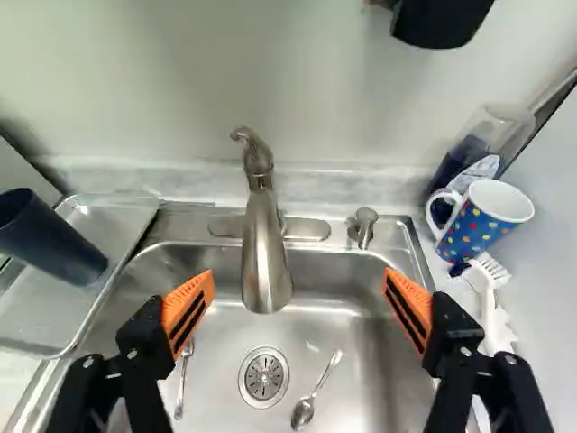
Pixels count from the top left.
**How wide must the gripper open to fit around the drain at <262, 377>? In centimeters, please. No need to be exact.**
Approx. 11 cm

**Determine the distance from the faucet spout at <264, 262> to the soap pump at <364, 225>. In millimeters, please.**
Approx. 273 mm

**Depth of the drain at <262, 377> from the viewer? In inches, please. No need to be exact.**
Approx. 19 in

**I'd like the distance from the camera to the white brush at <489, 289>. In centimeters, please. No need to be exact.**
Approx. 35 cm

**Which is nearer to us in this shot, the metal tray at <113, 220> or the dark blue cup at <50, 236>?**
The dark blue cup

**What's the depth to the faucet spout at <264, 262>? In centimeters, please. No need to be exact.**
Approx. 20 cm

